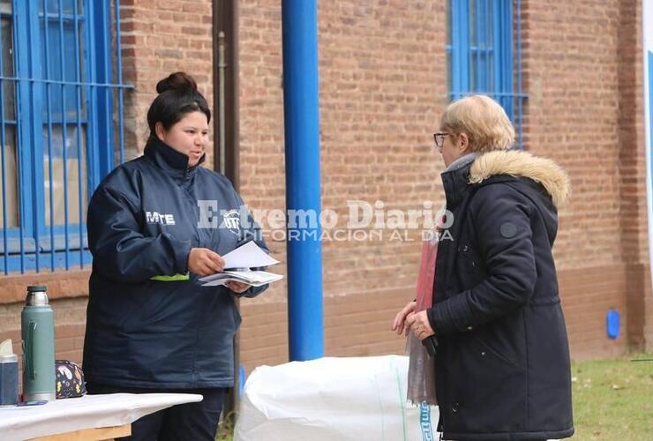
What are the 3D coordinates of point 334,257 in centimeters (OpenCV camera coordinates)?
(6, 28, 1527)

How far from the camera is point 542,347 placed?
7078mm

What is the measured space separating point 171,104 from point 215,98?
4555 millimetres

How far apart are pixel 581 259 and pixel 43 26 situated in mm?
8384

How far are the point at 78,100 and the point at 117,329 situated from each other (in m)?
4.96

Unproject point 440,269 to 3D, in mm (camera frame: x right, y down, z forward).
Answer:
(406, 174, 7167)

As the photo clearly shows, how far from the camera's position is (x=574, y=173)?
1921cm

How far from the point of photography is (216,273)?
24.6ft

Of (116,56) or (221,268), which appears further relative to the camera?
(116,56)

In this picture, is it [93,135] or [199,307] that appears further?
[93,135]

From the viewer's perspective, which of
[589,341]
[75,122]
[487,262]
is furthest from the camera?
[589,341]

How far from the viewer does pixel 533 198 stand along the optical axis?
7052 mm

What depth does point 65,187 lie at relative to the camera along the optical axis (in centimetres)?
1223

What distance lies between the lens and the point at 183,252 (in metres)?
7.44

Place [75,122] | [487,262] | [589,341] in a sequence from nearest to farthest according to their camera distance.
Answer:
[487,262] → [75,122] → [589,341]

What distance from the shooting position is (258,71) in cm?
1418

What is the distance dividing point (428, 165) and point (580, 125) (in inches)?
120

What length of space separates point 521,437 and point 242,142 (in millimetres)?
7257

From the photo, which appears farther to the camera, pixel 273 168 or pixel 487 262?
pixel 273 168

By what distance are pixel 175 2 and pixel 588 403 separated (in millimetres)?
4401

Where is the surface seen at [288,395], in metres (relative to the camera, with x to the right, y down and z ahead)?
(-0.16, 0.76, 8.74)

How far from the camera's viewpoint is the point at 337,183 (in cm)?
1529

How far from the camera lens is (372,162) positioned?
623 inches
